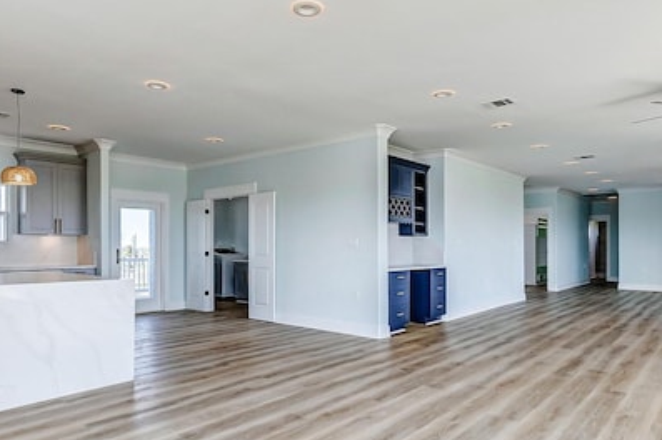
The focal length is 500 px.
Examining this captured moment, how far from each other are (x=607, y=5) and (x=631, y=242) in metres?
11.7

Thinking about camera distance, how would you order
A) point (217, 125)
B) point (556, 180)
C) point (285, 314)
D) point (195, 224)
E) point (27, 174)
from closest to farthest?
point (27, 174)
point (217, 125)
point (285, 314)
point (195, 224)
point (556, 180)

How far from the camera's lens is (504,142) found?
7114 millimetres

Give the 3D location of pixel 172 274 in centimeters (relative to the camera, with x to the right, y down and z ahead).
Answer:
(-277, 96, 868)

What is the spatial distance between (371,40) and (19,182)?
143 inches

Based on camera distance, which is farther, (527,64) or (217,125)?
(217,125)

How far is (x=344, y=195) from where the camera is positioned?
22.0 ft

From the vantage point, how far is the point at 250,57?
384cm

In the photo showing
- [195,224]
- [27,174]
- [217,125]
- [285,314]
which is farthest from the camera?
[195,224]

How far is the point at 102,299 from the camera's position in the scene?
13.7 ft

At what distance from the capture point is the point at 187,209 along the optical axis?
29.1ft

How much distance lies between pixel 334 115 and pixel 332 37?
2131mm

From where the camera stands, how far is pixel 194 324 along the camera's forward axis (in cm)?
724

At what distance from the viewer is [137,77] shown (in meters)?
4.27

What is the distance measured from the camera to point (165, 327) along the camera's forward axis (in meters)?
6.92

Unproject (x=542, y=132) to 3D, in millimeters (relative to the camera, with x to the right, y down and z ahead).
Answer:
(2646, -1085, 6469)

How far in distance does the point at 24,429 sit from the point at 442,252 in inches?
235

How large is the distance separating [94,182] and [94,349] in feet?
11.6

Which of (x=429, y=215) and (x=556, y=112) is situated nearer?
(x=556, y=112)

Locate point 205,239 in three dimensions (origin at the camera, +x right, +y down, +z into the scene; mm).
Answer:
(-2202, 347, 8769)

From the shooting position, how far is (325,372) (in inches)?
182

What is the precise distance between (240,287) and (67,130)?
17.7 ft

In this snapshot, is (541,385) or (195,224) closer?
(541,385)
